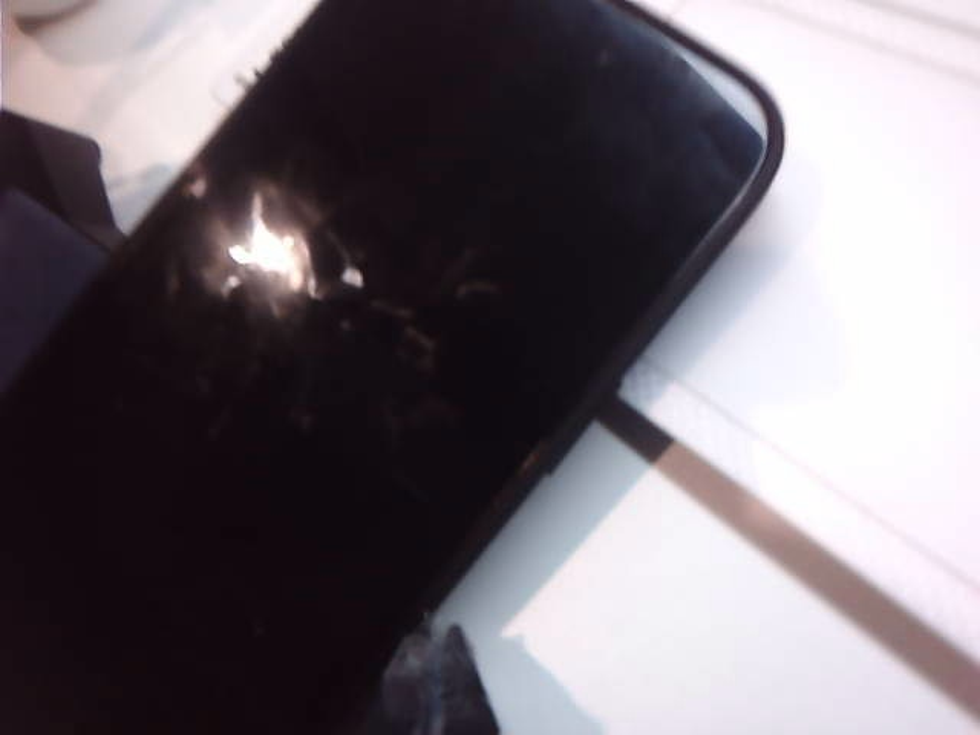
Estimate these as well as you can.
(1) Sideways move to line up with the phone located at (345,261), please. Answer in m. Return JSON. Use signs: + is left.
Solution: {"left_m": 0.019}
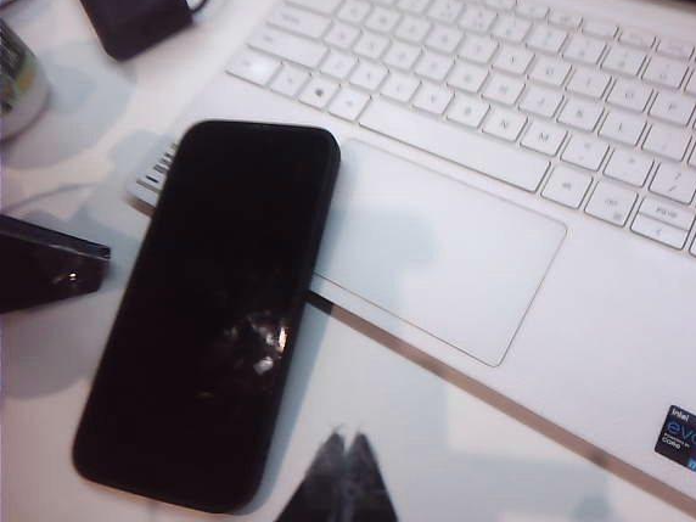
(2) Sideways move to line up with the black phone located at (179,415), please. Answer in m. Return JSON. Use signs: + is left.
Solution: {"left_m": 0.078}
